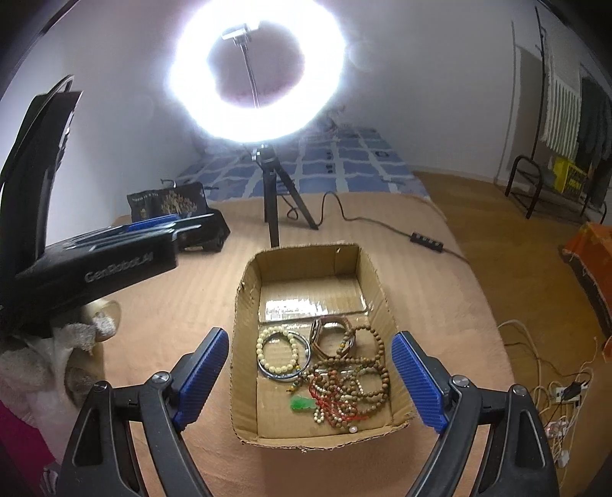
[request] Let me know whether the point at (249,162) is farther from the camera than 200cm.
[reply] no
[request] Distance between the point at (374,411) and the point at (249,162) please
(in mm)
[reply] 943mm
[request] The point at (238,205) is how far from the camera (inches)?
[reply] 23.3in
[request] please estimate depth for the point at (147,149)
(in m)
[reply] 0.701m
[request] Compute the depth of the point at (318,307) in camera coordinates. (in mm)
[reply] 334mm
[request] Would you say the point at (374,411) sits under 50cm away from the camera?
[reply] yes
